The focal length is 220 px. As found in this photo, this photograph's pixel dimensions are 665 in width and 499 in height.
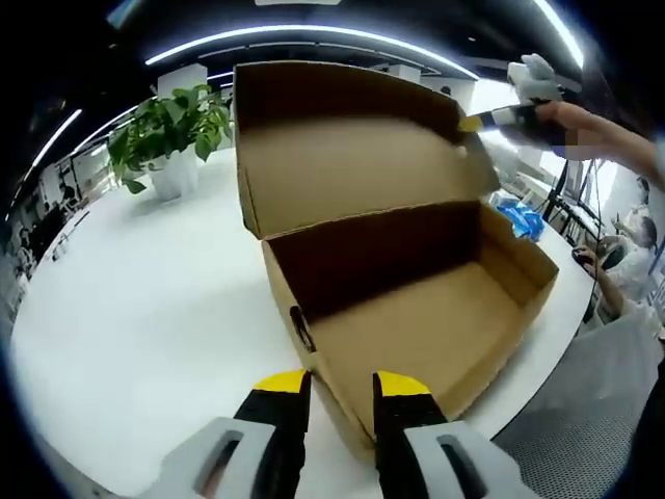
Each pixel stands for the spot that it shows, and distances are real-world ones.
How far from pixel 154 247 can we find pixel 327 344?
1.152ft

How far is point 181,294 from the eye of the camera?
218 mm

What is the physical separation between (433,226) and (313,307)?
0.156 meters

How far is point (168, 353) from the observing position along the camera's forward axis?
0.528 feet

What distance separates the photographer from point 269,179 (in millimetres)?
150

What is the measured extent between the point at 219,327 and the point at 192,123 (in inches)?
18.63

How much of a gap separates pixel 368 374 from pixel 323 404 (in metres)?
0.044

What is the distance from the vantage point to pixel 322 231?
168 millimetres

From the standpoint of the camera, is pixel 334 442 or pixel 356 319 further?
pixel 356 319

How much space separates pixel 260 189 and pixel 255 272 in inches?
5.23

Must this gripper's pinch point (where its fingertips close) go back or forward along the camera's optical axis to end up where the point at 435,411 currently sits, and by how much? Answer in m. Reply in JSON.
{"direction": "back", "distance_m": 0.057}

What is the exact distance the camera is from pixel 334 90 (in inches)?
6.51

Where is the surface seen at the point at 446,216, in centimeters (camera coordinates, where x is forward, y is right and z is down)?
(23.1, 12.2, -6.2)

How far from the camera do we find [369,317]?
0.652ft

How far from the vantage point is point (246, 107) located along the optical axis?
0.138 m

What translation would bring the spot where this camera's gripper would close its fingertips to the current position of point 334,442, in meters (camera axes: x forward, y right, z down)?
(0.005, -0.004, 0.082)

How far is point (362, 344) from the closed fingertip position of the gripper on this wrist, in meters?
0.060

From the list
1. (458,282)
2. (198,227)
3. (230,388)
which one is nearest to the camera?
(230,388)

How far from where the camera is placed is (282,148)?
155mm

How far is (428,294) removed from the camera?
22.3 centimetres

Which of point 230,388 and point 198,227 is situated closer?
point 230,388

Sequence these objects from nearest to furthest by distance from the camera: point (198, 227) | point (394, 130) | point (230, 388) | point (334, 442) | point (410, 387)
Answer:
point (410, 387), point (334, 442), point (230, 388), point (394, 130), point (198, 227)

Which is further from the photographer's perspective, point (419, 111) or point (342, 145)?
point (419, 111)

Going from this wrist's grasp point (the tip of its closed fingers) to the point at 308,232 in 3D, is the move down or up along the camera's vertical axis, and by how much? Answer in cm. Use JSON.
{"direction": "up", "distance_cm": 7.9}

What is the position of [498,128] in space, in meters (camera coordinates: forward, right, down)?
(0.176, 0.193, -0.175)

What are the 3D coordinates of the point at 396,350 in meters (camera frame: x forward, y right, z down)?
(0.175, 0.046, 0.070)

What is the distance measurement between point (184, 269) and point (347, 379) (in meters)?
0.258
